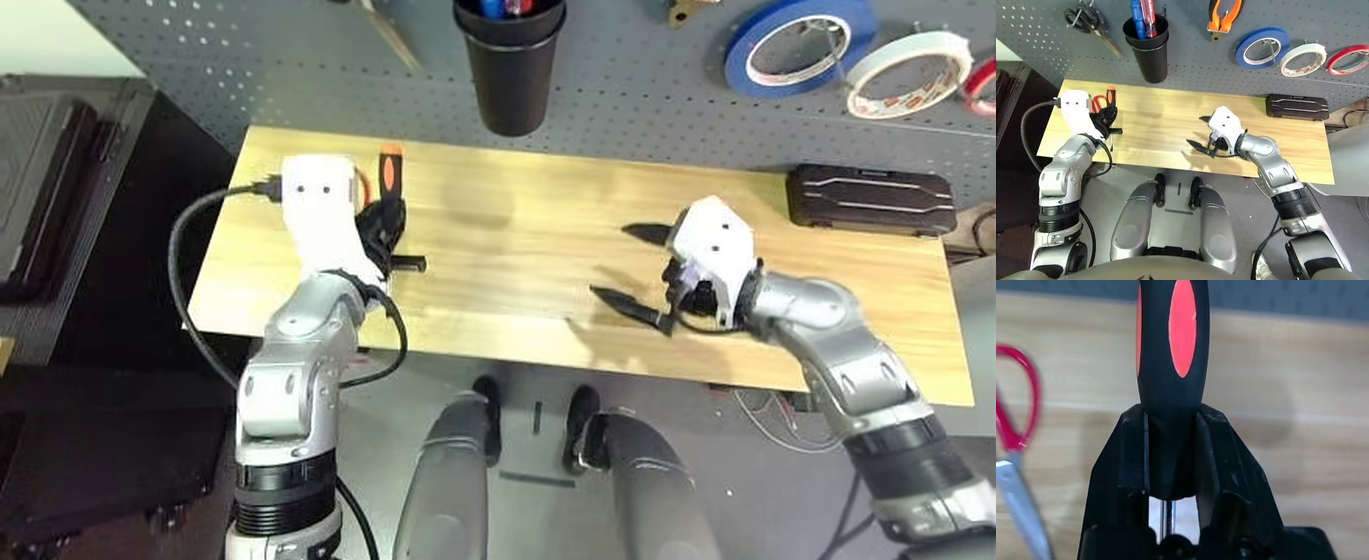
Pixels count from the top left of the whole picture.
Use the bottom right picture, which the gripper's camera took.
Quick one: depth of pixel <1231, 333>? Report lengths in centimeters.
29.0 centimeters
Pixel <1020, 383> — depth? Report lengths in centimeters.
23.5 centimeters
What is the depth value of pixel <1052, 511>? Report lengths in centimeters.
21.1 centimeters
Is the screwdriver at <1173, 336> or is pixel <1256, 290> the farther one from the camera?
pixel <1256, 290>
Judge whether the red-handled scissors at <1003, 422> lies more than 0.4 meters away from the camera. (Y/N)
N
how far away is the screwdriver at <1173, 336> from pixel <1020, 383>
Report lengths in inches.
6.6 inches
